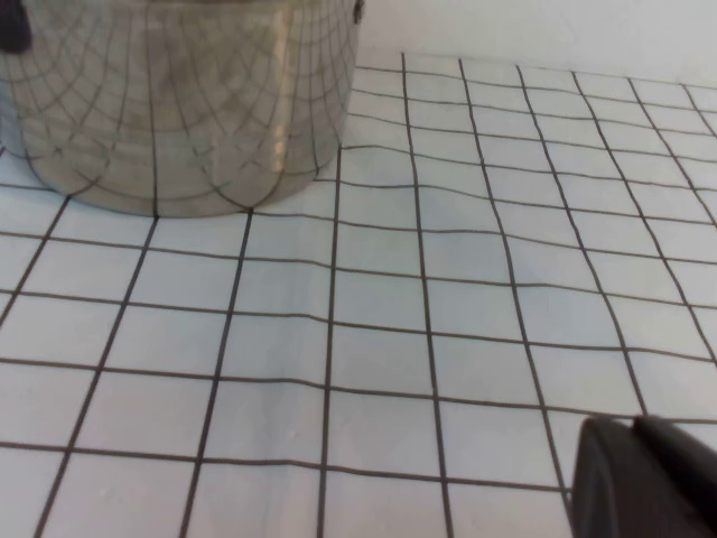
The range from the camera to the spot at (194,169) is 351 mm.
The estimated depth of the spot at (289,214) from the camera is 390 mm.
The range from the camera to the spot at (342,279) is 357 mm.
The range from the camera to the spot at (189,155) is 344 mm.
The estimated depth of the spot at (147,445) from the camera is 271 mm.
The z-distance from the camera to the spot at (387,421) is 294 mm.
Relative to the camera, the spot at (464,87) sits at a depth of 533 mm.
